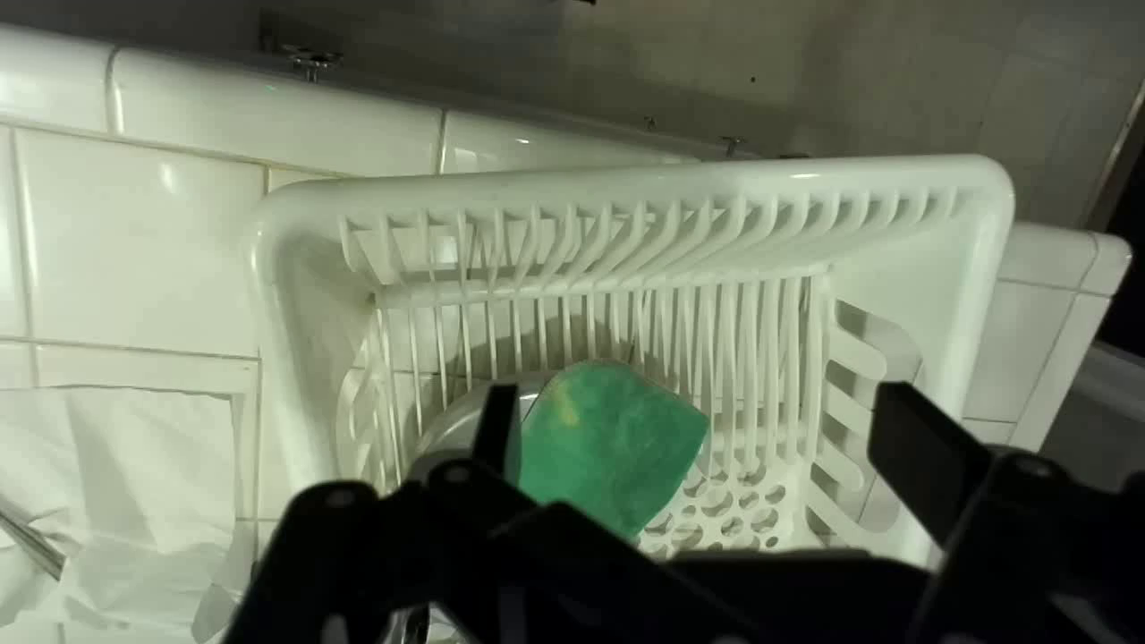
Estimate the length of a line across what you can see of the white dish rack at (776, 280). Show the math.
True size ≈ 33.8 cm
Opposite edges: (269, 377), (974, 358)
Size in pixels = √((974 - 269)² + (377 - 358)²) = 705 px
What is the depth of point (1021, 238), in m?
0.445
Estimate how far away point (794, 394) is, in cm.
43.0
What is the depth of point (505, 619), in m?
0.098
